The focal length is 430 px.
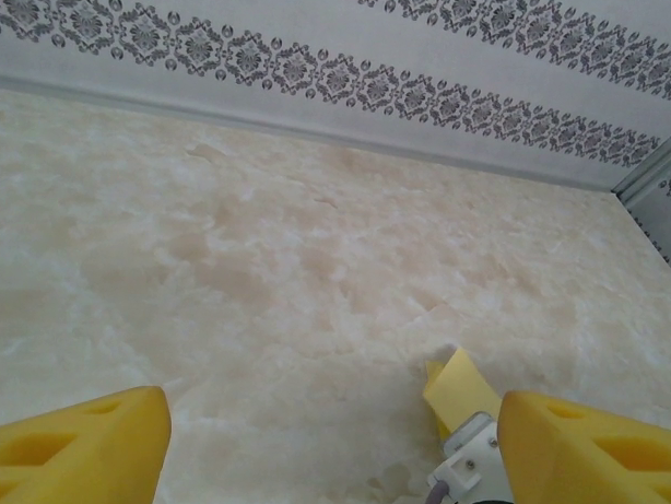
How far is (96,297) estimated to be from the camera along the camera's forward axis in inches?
13.99

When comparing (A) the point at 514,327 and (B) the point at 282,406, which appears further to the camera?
(A) the point at 514,327

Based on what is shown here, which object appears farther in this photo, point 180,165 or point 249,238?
point 180,165

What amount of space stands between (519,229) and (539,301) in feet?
0.421

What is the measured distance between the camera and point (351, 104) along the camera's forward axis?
1.994 ft

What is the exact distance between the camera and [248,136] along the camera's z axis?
0.552 m

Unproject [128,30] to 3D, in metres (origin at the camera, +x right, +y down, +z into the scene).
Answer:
(-0.234, -0.251, 0.480)

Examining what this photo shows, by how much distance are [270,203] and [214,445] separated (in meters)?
0.264

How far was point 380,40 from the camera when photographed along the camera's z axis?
54.6cm

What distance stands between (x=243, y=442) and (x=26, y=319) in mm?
192

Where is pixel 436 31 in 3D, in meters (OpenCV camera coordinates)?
(0.130, -0.283, 0.550)

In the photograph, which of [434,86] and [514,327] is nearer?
[514,327]

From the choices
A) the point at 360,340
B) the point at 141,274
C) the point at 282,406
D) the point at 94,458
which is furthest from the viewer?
the point at 360,340

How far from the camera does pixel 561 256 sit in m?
0.621

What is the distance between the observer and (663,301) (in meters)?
0.637

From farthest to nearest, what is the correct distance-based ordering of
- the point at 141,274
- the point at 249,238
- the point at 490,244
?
the point at 490,244 → the point at 249,238 → the point at 141,274

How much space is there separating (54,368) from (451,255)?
42.9 centimetres

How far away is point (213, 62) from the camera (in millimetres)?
527

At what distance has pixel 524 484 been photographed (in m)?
0.084

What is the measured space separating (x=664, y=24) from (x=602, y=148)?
0.213 m

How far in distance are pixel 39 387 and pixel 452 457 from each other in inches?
11.39

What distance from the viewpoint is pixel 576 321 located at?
0.541 metres

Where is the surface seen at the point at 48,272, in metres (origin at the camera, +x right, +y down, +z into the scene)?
(-0.241, 0.017, 0.355)
